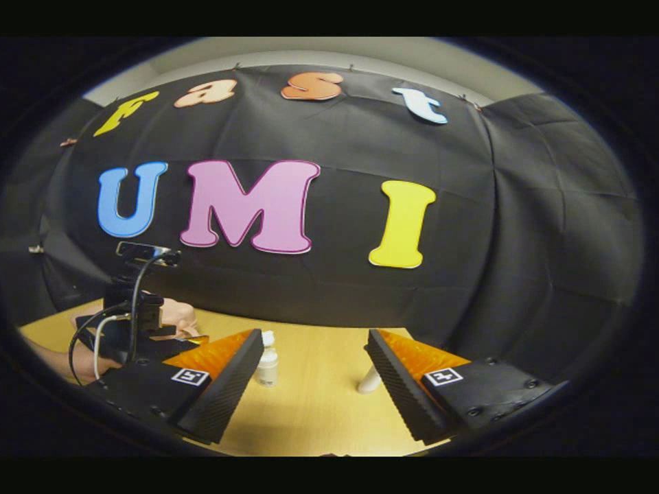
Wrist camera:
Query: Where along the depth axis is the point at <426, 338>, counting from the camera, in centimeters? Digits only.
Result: 62.6
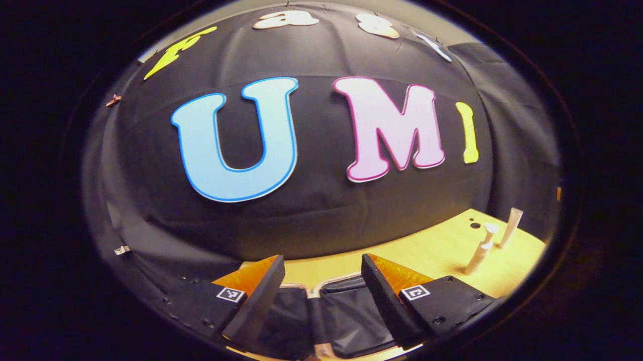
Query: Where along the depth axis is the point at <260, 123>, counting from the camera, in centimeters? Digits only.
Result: 31.2
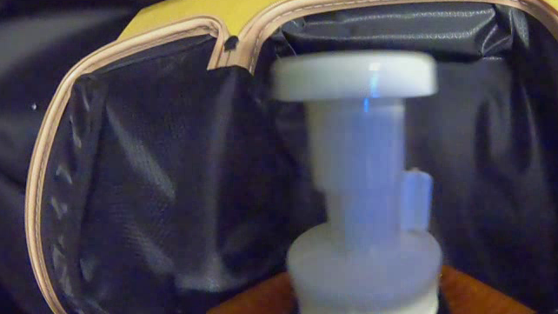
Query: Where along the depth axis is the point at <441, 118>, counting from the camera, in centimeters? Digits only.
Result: 16.7
